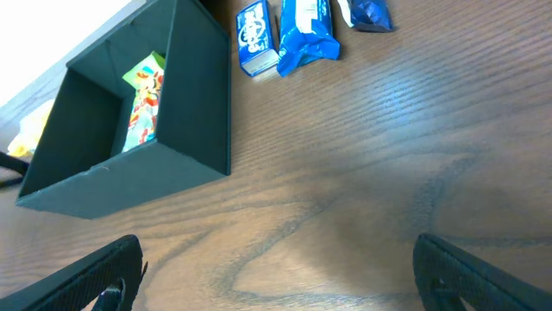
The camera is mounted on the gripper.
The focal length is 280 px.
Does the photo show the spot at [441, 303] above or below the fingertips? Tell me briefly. The spot at [441, 303] appears below the fingertips in the photo.
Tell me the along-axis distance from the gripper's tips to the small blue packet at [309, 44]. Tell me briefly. 17.0 cm forward.
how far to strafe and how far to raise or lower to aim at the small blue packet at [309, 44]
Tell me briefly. Shift 2.8 cm to the right and 5.8 cm up.
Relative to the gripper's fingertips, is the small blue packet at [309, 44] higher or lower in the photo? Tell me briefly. The small blue packet at [309, 44] is higher in the photo.
